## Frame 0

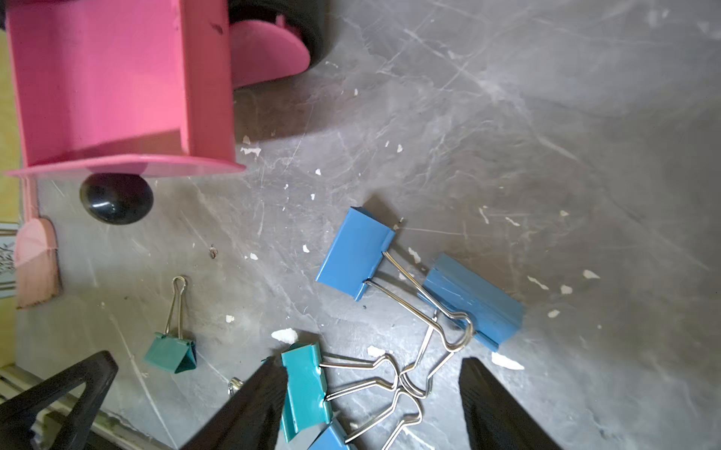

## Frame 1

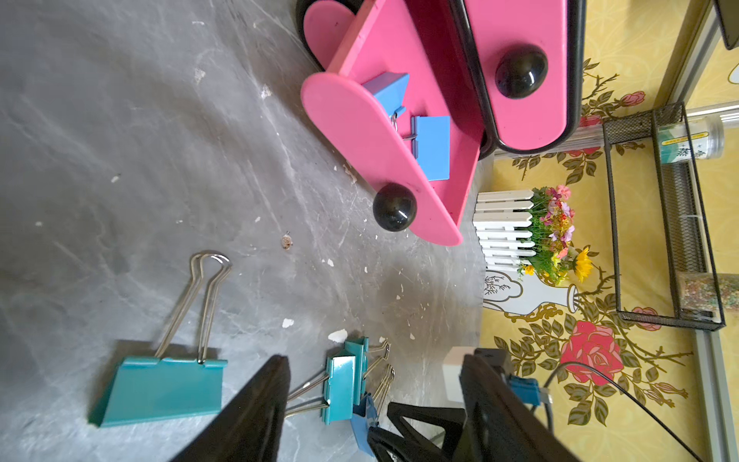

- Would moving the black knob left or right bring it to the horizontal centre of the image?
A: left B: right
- A
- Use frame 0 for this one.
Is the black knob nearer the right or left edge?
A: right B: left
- B
